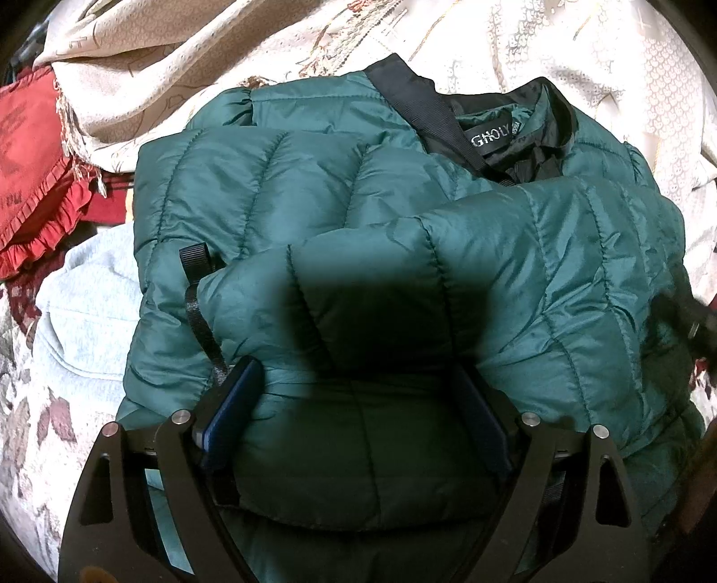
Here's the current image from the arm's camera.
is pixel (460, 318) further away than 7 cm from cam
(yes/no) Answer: Yes.
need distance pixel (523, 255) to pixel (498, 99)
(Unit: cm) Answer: 15.3 cm.
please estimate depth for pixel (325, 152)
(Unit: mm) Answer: 125 mm.
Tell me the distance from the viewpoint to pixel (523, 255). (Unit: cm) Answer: 9.3 cm.
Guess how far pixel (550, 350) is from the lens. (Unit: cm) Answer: 9.7 cm.
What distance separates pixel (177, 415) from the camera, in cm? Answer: 6.7 cm.
